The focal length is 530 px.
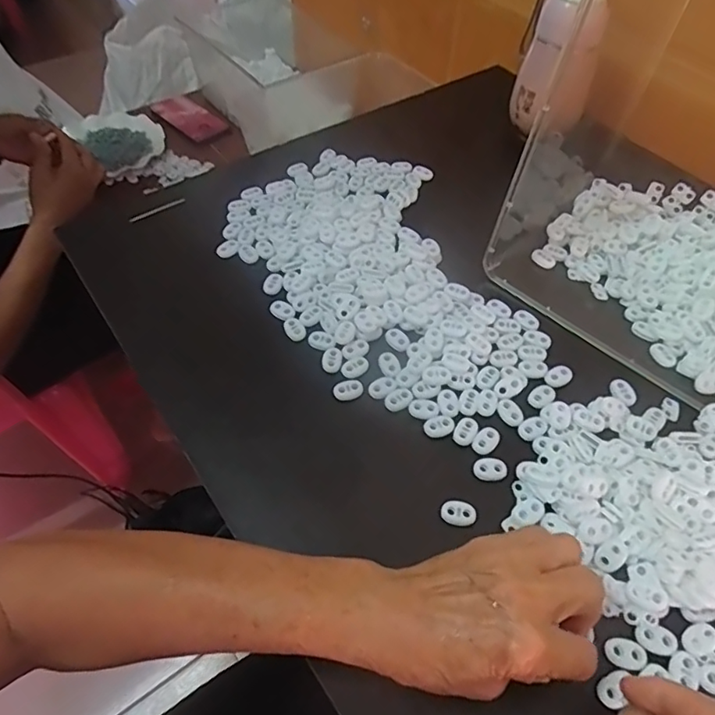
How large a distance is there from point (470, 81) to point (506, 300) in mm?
368

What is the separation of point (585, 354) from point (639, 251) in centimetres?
12.7

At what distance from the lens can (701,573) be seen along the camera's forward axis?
0.32m

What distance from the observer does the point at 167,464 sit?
4.288 ft

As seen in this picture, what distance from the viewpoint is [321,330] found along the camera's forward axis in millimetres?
448

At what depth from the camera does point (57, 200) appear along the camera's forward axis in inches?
30.98

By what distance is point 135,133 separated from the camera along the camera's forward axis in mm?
980

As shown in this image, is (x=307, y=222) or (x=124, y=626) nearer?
(x=124, y=626)

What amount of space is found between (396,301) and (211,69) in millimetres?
1008

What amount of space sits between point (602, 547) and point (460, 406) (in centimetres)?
13.1

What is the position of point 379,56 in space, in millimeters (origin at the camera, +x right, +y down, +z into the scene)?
(38, -508, 902)

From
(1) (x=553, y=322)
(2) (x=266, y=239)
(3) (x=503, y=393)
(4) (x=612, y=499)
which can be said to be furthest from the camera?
(2) (x=266, y=239)

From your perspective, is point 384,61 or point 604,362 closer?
point 604,362

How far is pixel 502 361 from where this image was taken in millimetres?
427

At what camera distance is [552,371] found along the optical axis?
1.386ft

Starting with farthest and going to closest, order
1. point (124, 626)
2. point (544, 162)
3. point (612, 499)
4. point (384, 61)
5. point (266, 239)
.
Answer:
1. point (384, 61)
2. point (544, 162)
3. point (266, 239)
4. point (612, 499)
5. point (124, 626)

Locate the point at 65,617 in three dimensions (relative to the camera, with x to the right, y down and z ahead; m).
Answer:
(-0.145, 0.129, 0.265)

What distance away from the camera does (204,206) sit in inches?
23.30

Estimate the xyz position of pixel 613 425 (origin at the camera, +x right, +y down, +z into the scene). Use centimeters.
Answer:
(18.7, 5.0, 39.0)

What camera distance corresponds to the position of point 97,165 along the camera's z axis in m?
0.81

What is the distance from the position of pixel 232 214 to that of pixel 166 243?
0.12 metres

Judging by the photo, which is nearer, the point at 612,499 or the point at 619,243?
the point at 612,499

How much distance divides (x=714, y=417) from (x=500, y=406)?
157 millimetres
